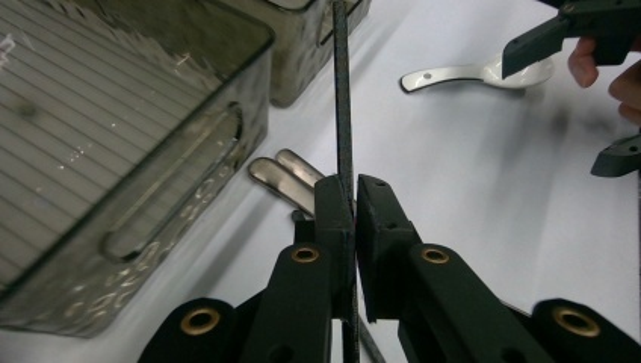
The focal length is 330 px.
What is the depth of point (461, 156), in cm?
23.9
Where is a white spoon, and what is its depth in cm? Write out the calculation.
Pixel: (535, 73)
Edge pixels: (407, 74), (552, 70)
Size in pixels = √((552 − 407)² + (74 − 70)²) = 145 px
Actual size ≈ 12.0 cm
Depth = focal length × actual size / size in pixels = 330 × 12.0 / 145 = 27.3 cm
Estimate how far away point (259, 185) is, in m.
0.202
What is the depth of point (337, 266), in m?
0.077
